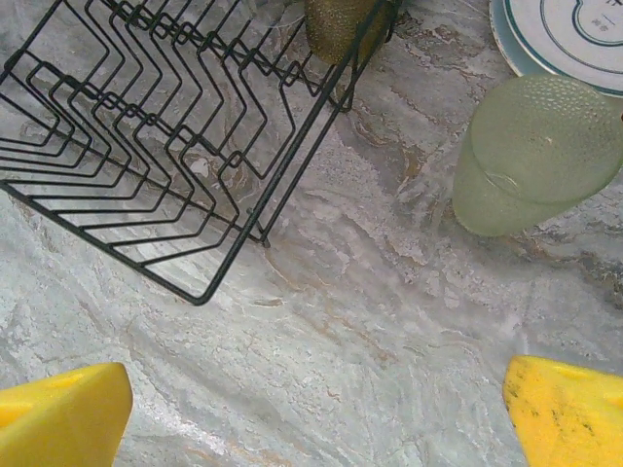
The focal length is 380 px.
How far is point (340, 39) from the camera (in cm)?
31.0
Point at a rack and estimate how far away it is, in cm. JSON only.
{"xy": [111, 138], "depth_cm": 39.4}
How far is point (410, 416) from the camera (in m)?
0.283
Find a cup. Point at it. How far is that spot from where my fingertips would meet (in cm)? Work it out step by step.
Where the fingertips would meet: at (317, 377), depth ≈ 9.3 cm
Cup: at (541, 148), depth ≈ 20.4 cm
Ahead = object depth − fingertip depth = 20.4 − 9.3 = 11.1 cm
Right of the fingertips ≈ 12.3 cm
Down from the fingertips ≈ -8.2 cm
Total distance = √(ahead² + right² + down²) = √(11.1² + 12.3² + (-8.2)²) = 18.5 cm
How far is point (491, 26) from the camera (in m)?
0.354
